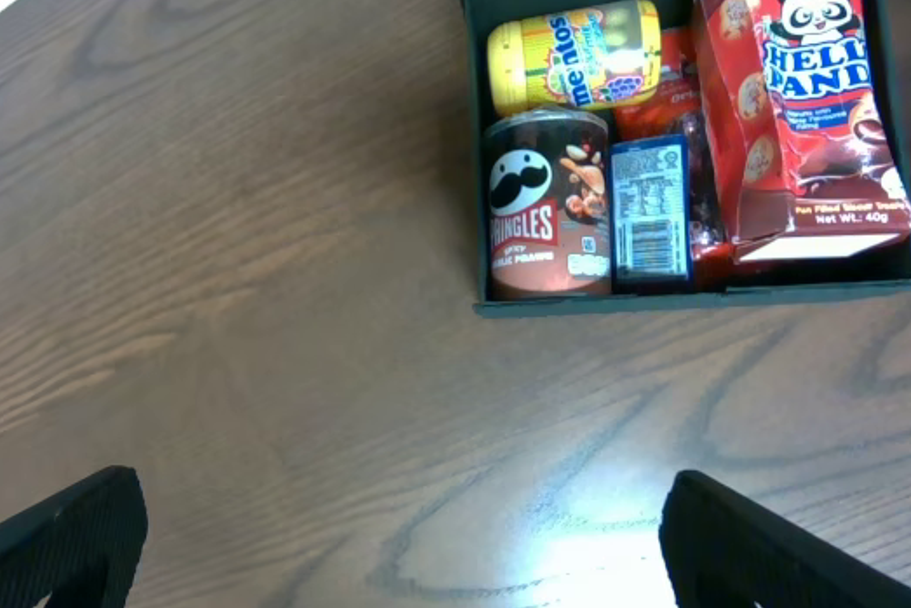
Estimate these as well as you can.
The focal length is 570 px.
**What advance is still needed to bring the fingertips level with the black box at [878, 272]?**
16.6 cm.

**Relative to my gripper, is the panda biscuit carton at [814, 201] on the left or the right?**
Right.

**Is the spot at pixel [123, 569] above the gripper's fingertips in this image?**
No.

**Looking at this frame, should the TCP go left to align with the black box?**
No.

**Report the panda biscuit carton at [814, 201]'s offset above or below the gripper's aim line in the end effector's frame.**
Up 0.5 cm.

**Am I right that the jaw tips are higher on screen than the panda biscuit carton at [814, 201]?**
No.

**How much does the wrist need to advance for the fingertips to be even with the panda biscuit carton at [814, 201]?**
15.9 cm.

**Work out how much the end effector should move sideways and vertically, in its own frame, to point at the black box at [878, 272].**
Right 22.2 cm; down 3.1 cm.

